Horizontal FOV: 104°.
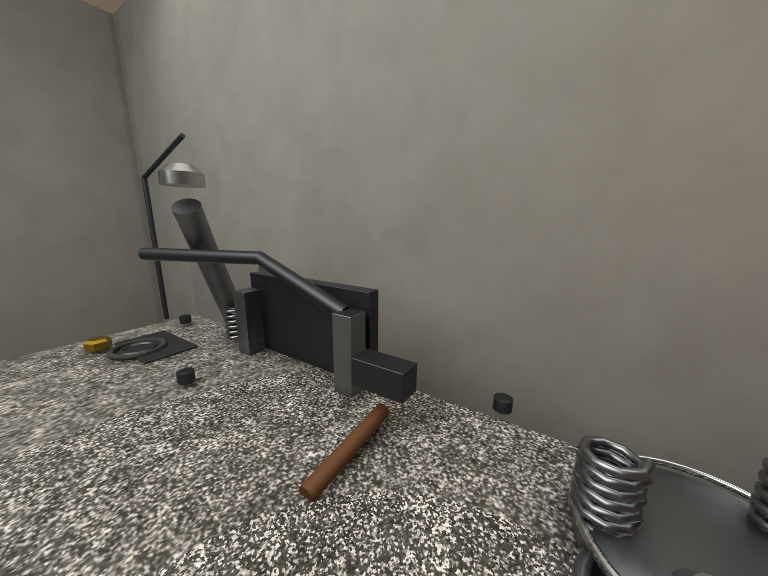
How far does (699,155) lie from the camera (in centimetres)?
61.8

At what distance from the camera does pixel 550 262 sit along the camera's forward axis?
2.626ft

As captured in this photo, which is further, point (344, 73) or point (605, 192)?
point (344, 73)

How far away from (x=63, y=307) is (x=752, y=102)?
3.020 meters

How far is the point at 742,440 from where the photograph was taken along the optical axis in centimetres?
65.9

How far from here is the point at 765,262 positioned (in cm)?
59.5

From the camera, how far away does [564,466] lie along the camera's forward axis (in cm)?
45.9

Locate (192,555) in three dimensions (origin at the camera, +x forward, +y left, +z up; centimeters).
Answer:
(33.4, 21.4, -29.9)

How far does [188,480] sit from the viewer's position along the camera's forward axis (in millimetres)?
430

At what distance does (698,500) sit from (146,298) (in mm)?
2835

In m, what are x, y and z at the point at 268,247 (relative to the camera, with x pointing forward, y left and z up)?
(1.443, 0.558, 0.196)

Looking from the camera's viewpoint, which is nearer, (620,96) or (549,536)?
(549,536)

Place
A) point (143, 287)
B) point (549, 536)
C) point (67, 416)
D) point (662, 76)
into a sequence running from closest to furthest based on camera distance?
point (549, 536)
point (67, 416)
point (662, 76)
point (143, 287)

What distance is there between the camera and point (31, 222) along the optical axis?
1.703m

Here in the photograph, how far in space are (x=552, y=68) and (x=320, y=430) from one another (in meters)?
0.963

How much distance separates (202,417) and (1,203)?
2125 mm

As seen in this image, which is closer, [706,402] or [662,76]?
[662,76]

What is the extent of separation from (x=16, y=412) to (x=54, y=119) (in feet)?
6.746

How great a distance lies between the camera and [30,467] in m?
0.450

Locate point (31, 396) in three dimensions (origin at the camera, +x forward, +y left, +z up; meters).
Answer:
(0.629, 0.743, -0.229)

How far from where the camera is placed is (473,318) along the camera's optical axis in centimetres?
94.6

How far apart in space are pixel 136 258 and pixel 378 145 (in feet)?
6.849

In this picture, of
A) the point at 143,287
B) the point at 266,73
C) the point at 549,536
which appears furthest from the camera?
the point at 143,287
